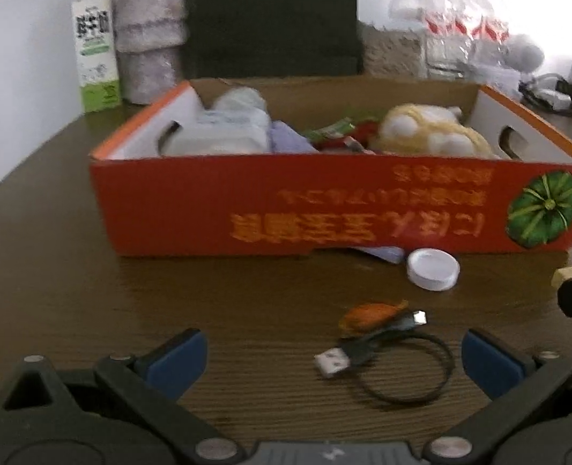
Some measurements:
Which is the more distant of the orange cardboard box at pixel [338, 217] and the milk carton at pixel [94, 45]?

The milk carton.

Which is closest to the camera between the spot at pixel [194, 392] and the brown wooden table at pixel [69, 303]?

The spot at pixel [194, 392].

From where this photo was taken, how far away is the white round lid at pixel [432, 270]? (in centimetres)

22.4 centimetres.

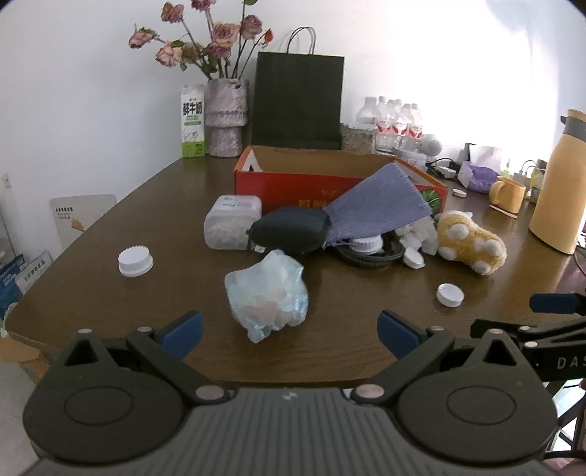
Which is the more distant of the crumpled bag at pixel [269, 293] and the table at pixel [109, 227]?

The table.

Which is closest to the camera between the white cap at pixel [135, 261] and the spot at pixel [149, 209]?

The white cap at pixel [135, 261].

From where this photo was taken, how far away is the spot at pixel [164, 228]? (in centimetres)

36.5 centimetres.

